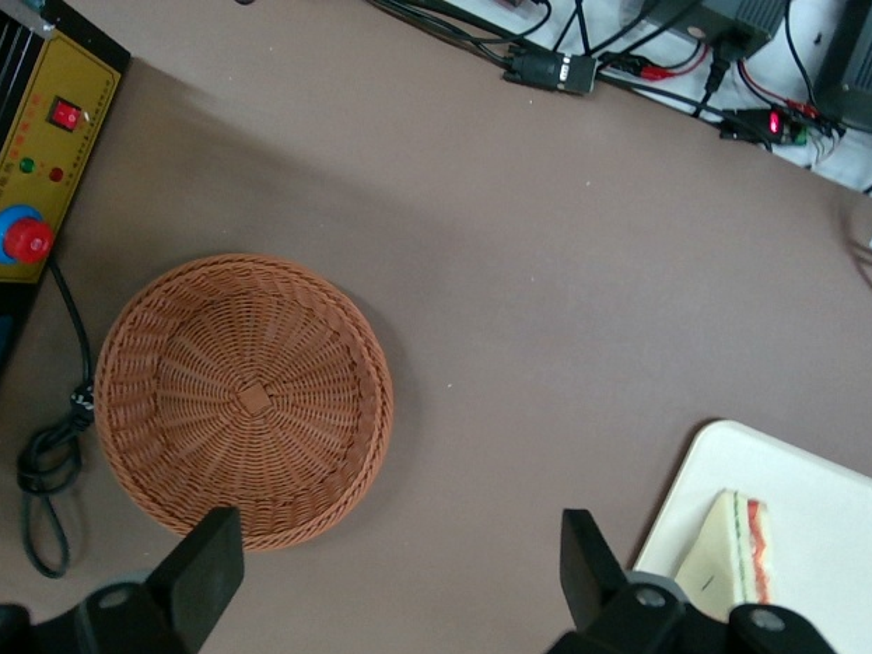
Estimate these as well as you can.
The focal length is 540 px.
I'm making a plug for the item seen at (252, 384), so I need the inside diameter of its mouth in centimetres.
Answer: 27.1
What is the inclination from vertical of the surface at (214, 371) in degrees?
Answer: 89
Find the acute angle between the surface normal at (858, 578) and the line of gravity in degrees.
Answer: 0
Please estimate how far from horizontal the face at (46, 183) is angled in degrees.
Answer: 87
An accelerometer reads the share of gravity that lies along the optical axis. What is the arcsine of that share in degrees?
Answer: 87
